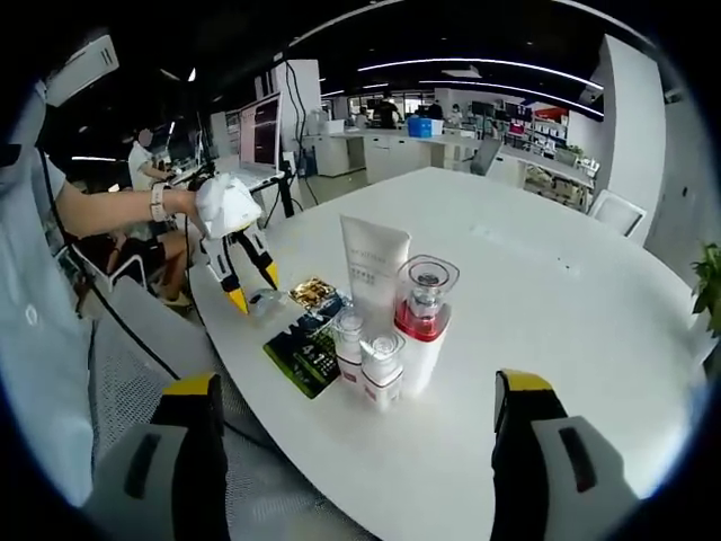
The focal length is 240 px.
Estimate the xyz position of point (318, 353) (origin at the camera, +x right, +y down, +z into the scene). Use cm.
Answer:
(-5.1, 10.7, 29.0)

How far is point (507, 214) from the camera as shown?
60.4cm

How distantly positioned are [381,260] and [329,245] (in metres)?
0.356

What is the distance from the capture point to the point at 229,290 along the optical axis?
30.4 cm

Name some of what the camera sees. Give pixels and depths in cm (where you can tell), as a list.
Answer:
- red band (424, 316)
- white tube (374, 265): 17.8 cm
- seated person (141, 169)
- monitor (257, 135): 61.2 cm

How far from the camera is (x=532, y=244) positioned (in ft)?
1.535

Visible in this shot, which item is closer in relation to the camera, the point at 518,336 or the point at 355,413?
the point at 355,413

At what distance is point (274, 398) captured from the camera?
24.0 cm

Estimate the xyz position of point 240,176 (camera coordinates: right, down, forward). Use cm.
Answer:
(-37.4, -29.9, 64.9)

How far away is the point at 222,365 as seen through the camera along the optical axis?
0.286 m

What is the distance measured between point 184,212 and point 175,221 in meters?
1.523

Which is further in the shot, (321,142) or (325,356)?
(321,142)

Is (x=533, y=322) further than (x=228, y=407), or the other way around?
(x=533, y=322)

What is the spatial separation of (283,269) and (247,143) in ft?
1.794

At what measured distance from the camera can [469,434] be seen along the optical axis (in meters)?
0.185

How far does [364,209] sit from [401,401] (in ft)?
1.784

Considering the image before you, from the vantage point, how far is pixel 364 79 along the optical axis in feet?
14.374

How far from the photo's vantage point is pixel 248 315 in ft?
1.169
